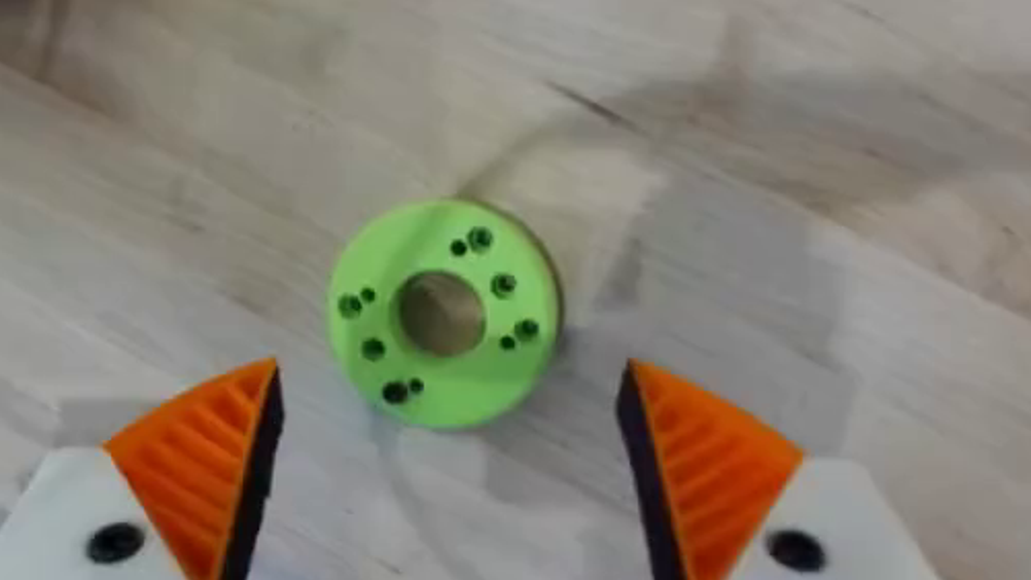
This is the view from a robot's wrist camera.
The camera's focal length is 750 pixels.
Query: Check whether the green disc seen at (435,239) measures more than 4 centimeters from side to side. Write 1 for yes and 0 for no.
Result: 1
